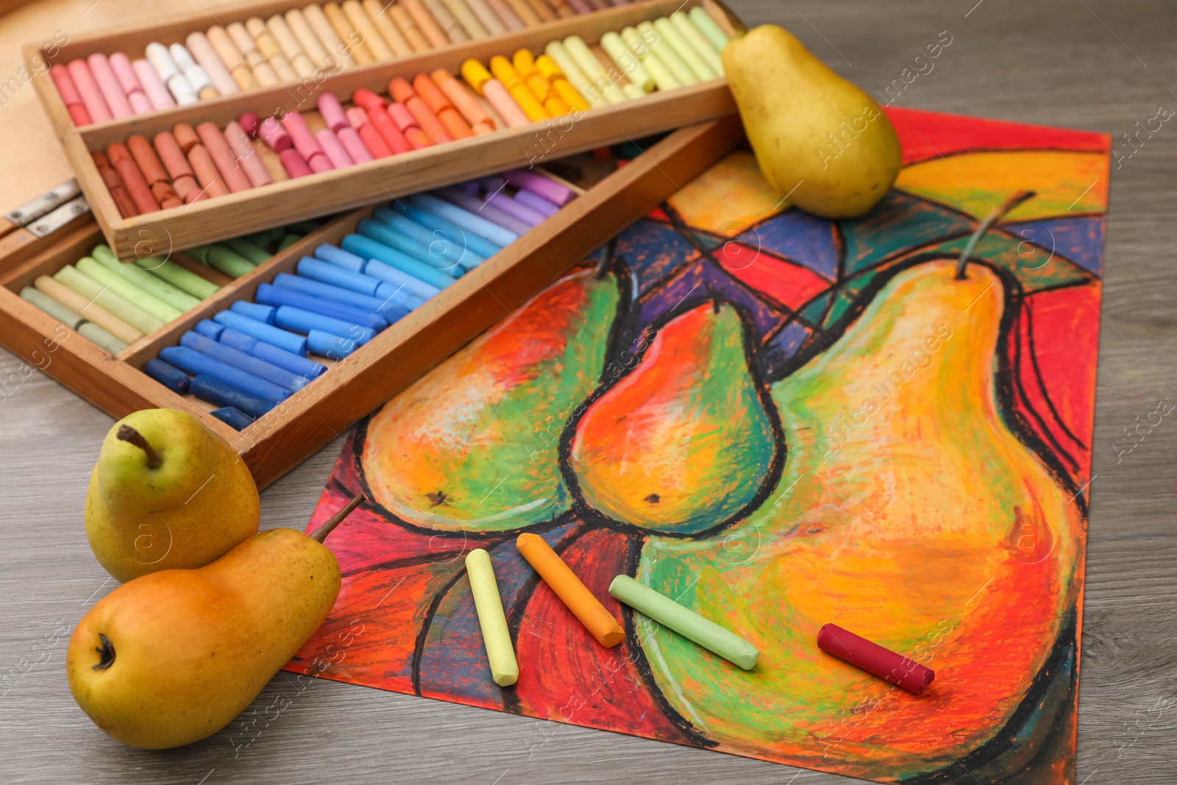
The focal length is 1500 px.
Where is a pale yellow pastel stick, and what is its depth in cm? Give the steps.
Pixel: (492, 618)
Opposite edges: (474, 549), (507, 686)
Size in pixels = √((507 − 474)² + (686 − 549)²) = 141 px
Actual size ≈ 5.3 cm
Depth = focal length × actual size / size in pixels = 1500 × 5.3 / 141 = 56.4 cm
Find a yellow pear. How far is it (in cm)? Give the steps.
Pixel: (200, 637)
Opposite edges: (82, 710), (363, 498)
Size in pixels = √((363 − 82)² + (710 − 498)²) = 352 px
Actual size ≈ 11.8 cm
Depth = focal length × actual size / size in pixels = 1500 × 11.8 / 352 = 50.3 cm
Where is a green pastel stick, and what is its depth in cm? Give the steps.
Pixel: (684, 622)
Opposite edges: (611, 583), (756, 661)
Size in pixels = √((756 − 611)² + (661 − 583)²) = 165 px
Actual size ≈ 6.1 cm
Depth = focal length × actual size / size in pixels = 1500 × 6.1 / 165 = 55.5 cm
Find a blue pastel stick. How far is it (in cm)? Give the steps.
Pixel: (349, 296)
Opposite edges: (274, 279), (411, 310)
Size in pixels = √((411 − 274)² + (310 − 279)²) = 140 px
Actual size ≈ 6.3 cm
Depth = focal length × actual size / size in pixels = 1500 × 6.3 / 140 = 67.5 cm
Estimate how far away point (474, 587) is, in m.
0.57
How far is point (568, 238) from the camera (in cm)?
69.8
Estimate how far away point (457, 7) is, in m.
0.80
